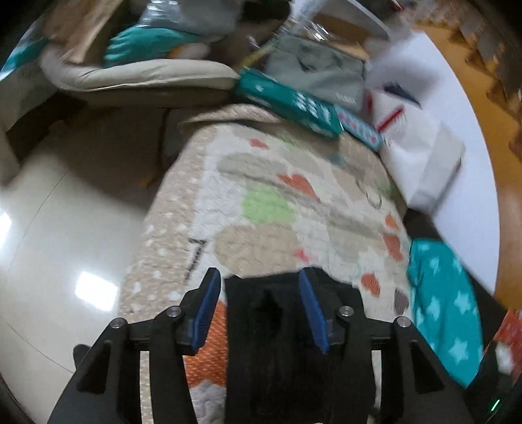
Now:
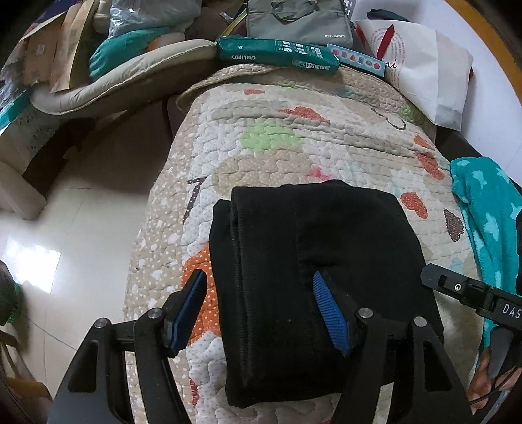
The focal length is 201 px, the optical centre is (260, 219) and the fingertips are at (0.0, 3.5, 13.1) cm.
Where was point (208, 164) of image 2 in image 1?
[210, 227]
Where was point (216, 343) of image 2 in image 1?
[212, 389]
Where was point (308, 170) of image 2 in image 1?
[293, 249]
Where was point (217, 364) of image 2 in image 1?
[213, 403]
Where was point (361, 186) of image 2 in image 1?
[332, 270]
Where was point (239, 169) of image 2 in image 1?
[239, 240]
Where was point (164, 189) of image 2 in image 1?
[163, 237]
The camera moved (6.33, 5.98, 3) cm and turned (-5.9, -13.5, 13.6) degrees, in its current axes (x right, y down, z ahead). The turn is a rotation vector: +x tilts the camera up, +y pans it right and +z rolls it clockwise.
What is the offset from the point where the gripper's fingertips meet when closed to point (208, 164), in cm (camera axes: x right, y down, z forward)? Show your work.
In image 1: (210, 227)
Lens distortion: small
With the camera's turn undone = (210, 227) rotated by (5.9, 13.5, -13.6) degrees = (259, 212)
Shift in x = 259 - 208 = 51 px
Pixels from centre = 259 - 260 = -1 px
Depth = (focal length * move right - pixels from centre * move ahead) / shift = (201 * 6.33 - (-1) * 3) / 51 = (1272.33 - (-3)) / 51 = 1275.33 / 51 = 25.0 cm
Right of the camera ≈ -6.8 cm
Down from the camera ≈ -7.1 cm
Offset = (right, down, depth) - fingertips = (-6.8, -7.1, 25.0) - (0.0, 3.5, 13.1) = (-6.8, -10.6, 11.9) cm
If I closed now, would that point be between the fingertips? no
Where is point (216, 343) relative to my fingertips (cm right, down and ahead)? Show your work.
In image 1: (212, 389)
Lens distortion: noticeable, but triangulation still works here
With the camera's turn undone = (212, 389) rotated by (5.9, 13.5, -13.6) degrees = (297, 356)
Shift in x = 297 - 216 = 81 px
Pixels from centre = 297 - 260 = 37 px
Depth = (focal length * move right - pixels from centre * move ahead) / shift = (201 * 6.33 - 37 * 3) / 81 = (1272.33 - 111) / 81 = 1161.33 / 81 = 14.3 cm
Right of the camera ≈ -3.8 cm
Down from the camera ≈ 10.5 cm
Offset = (right, down, depth) - fingertips = (-3.8, 10.5, 14.3) - (0.0, 3.5, 13.1) = (-3.8, 7.0, 1.2) cm
If I closed now, would that point be between the fingertips? no
